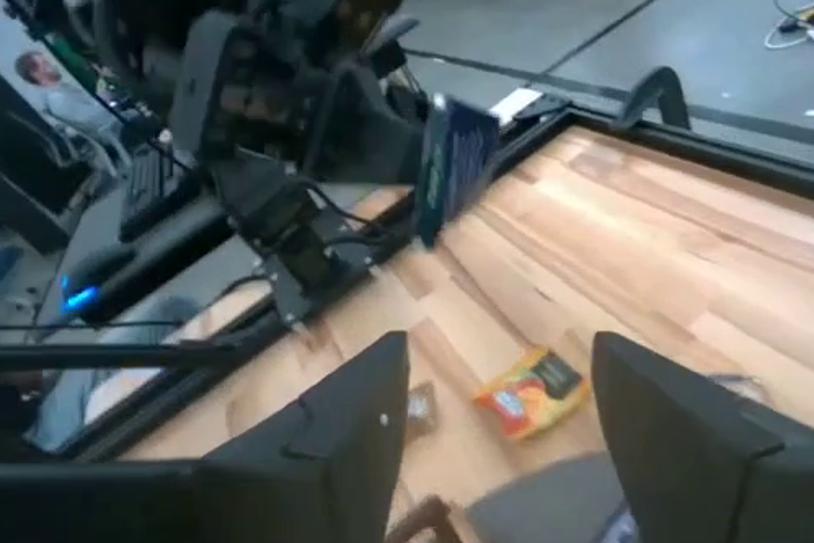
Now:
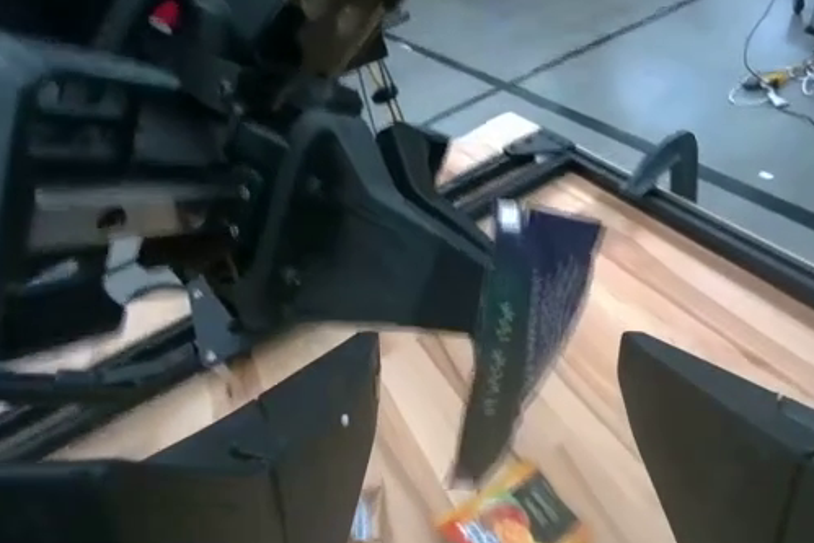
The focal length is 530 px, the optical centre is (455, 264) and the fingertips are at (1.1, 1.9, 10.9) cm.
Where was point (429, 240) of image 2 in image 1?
[407, 132]
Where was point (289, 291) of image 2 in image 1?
[329, 164]
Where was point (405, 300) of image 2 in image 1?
[393, 169]
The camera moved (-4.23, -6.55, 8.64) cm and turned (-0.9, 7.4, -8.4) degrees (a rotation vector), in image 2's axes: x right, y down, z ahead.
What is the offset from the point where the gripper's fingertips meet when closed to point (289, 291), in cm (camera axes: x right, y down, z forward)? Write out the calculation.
In image 1: (329, 164)
Lens distortion: small
With the camera's turn undone = (329, 164) rotated by (0.9, -7.4, 8.4) degrees = (271, 128)
Shift in y = 128 − 291 = -163 px
Pixels from centre = 128 − 264 = -136 px
Depth = (focal length × move down − pixels from centre × move ahead) ÷ shift = (530 × (-6.55) − (-136) × 8.64) ÷ (-163) = (-3471.5 − (-1175.04)) ÷ (-163) = -2296.46 ÷ (-163) = 14.1 cm
Right of the camera = (x − centre x) × depth ÷ focal length = (289 − 455) × 14.1 ÷ 530 = -4.4 cm
Down from the camera = (y − centre y) × depth ÷ focal length = (291 − 264) × 14.1 ÷ 530 = 0.7 cm
Offset = (right, down, depth) − fingertips = (-4.4, 0.7, 14.1) − (1.1, 1.9, 10.9) = (-5.5, -1.2, 3.2) cm
Would closing now pinch that exact spot? no
